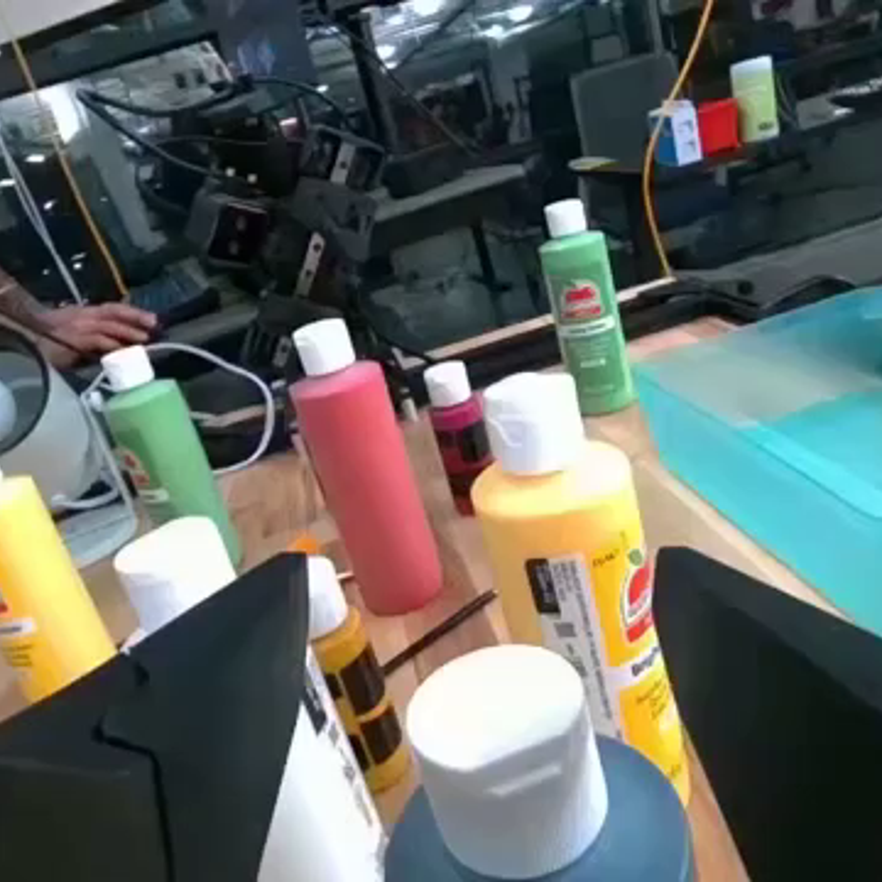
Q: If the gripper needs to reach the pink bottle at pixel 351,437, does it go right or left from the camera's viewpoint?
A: left
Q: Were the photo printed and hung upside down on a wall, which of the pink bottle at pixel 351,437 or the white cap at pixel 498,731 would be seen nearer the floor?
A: the pink bottle
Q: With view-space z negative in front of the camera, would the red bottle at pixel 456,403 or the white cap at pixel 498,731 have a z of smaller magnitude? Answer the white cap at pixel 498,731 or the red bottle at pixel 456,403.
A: the white cap
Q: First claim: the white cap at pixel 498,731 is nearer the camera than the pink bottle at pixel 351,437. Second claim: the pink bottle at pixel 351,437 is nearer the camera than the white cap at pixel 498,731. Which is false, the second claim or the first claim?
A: the second claim
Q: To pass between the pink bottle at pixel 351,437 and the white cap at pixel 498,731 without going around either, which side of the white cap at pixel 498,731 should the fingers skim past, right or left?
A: left
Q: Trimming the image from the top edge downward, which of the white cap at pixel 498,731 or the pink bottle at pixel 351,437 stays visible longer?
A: the white cap
